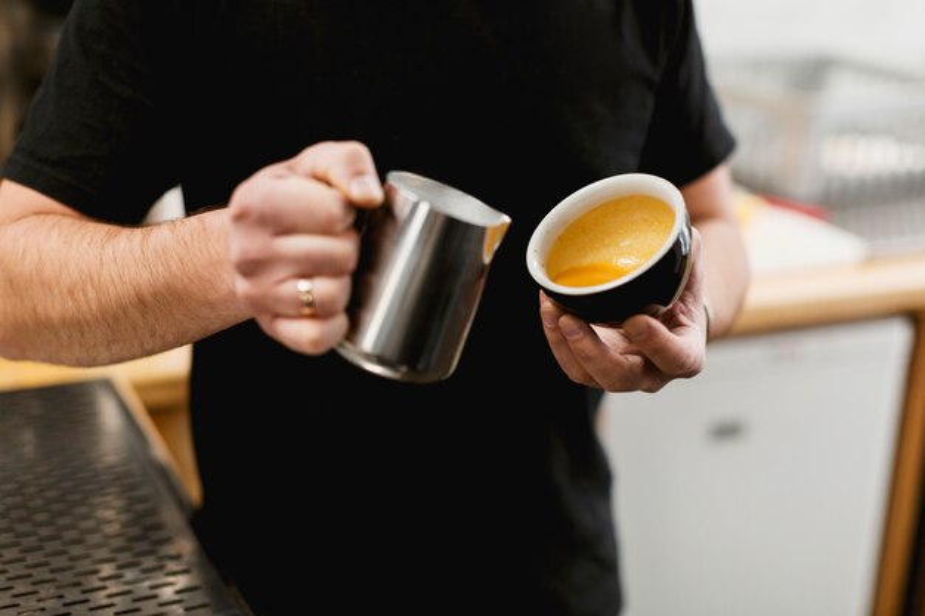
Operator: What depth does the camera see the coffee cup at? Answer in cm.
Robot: 112.5cm
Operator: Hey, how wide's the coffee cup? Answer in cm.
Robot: 9.5cm
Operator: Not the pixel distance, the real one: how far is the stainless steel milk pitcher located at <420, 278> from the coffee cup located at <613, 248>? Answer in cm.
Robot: 18.4cm
